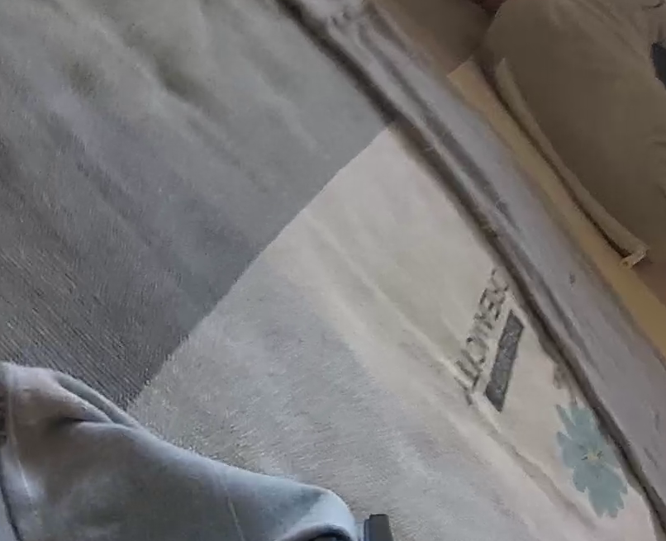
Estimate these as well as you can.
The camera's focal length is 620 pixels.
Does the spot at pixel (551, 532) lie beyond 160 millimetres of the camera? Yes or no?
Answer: Yes
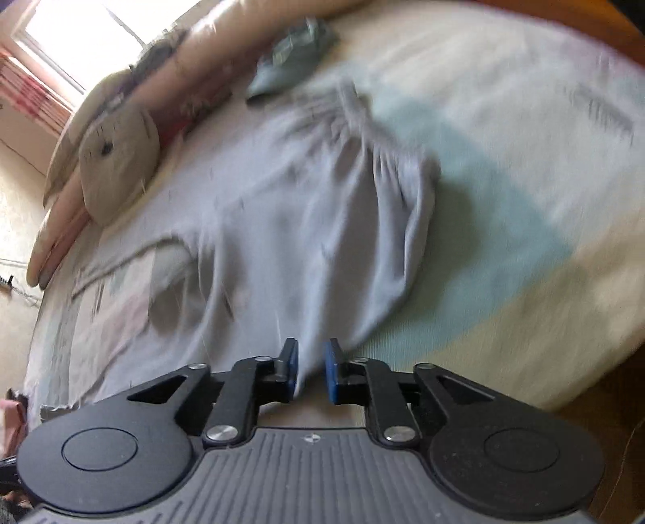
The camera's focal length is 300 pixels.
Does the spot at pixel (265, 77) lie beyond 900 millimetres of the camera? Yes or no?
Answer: No
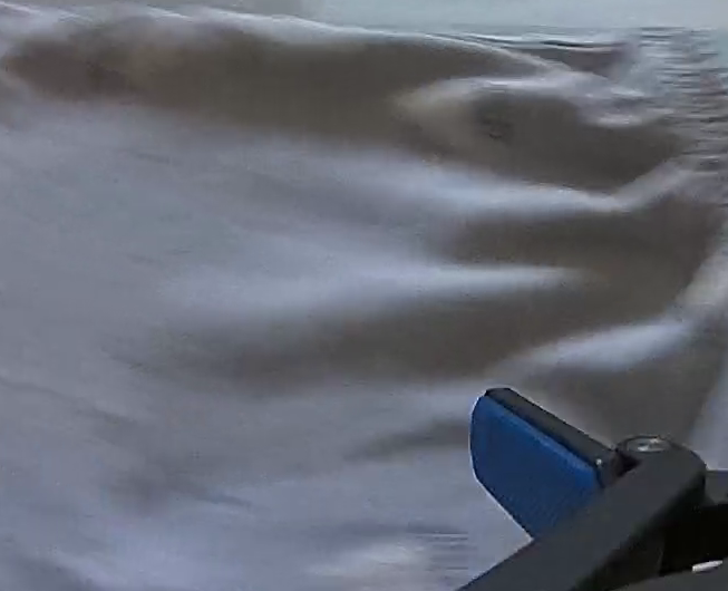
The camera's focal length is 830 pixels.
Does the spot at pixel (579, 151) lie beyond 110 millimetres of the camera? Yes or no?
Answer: Yes
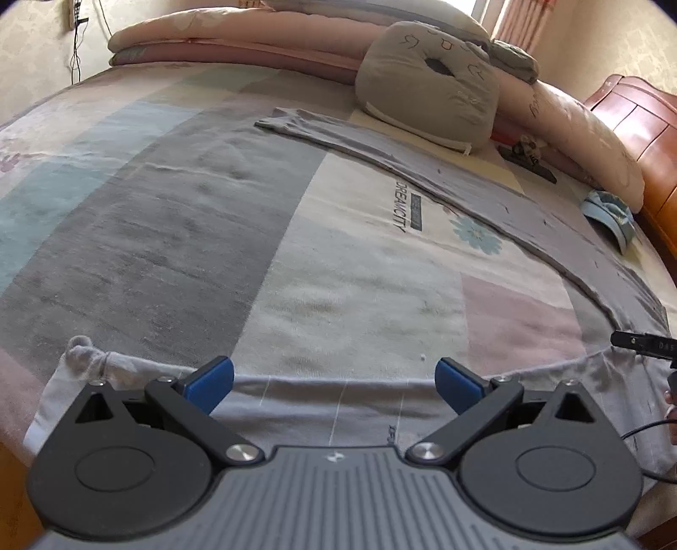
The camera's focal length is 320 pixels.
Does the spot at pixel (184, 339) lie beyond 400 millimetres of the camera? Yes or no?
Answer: No
